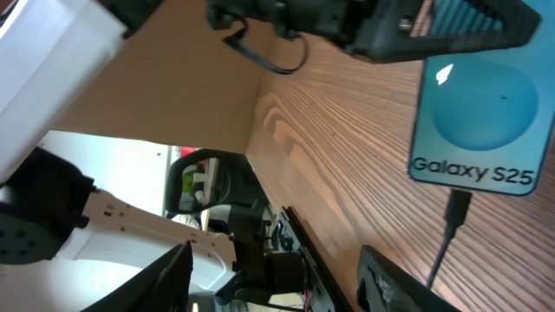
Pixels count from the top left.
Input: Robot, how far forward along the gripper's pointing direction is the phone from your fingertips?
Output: Close to 8.9 centimetres.
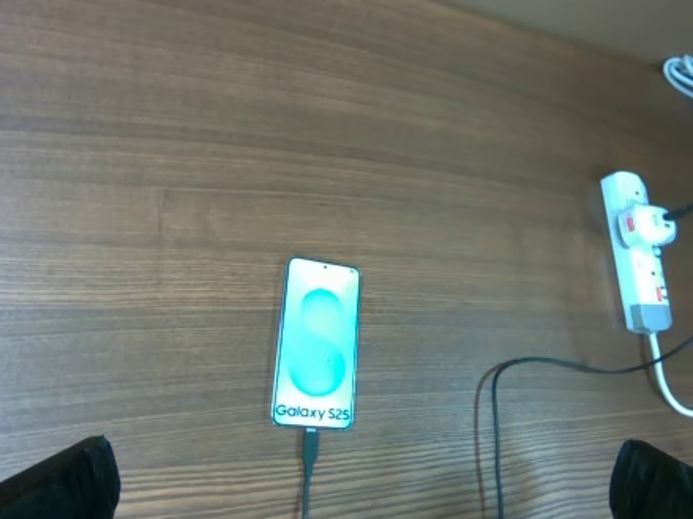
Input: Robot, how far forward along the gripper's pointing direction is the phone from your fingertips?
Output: Close to 32.2 centimetres.
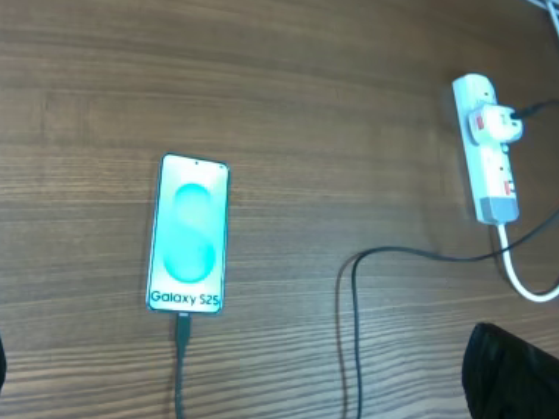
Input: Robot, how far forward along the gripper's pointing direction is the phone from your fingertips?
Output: Close to 30.5 centimetres.
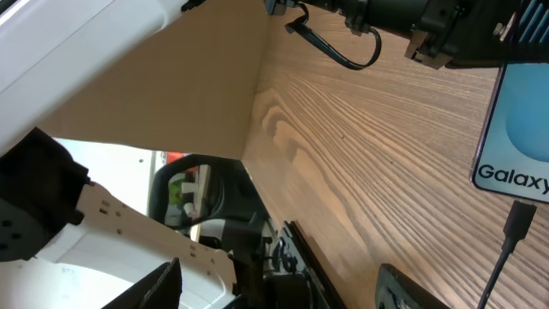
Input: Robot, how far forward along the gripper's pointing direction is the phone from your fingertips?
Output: Close to 10.5 centimetres.
